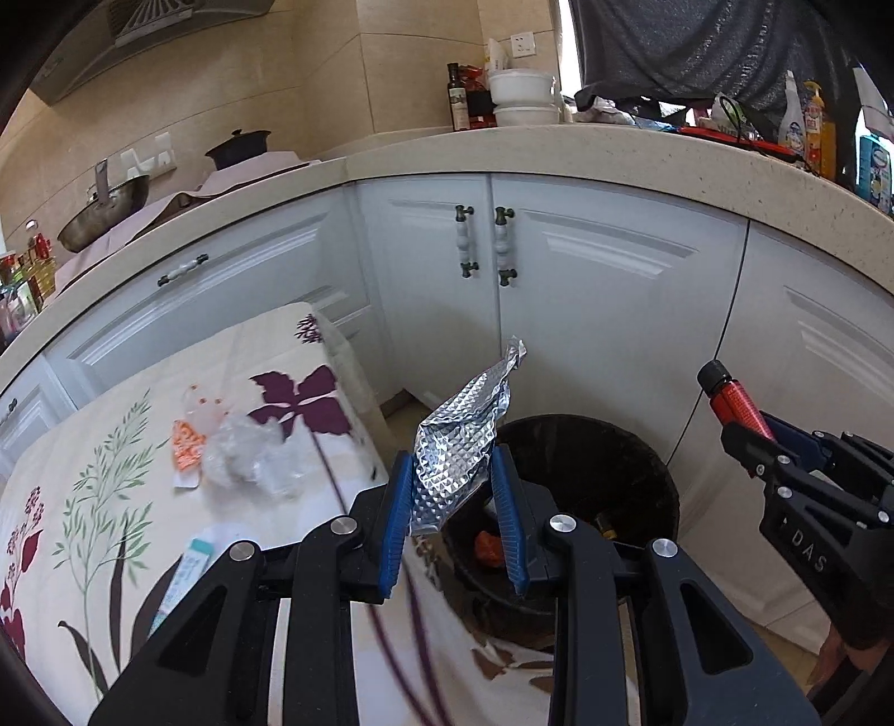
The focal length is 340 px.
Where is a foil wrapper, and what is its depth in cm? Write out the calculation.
Position in the image: (454, 439)
Endpoints: (421, 423), (492, 444)
Apparent size = sqrt((492 - 421)**2 + (444 - 423)**2) = 74 px
Physical size ~ 2.8 cm
Depth = focal length * physical size / apparent size = 340 * 2.8 / 74 = 12.9 cm
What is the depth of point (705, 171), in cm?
19.9
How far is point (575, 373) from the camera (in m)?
0.50
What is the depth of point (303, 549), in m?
0.07
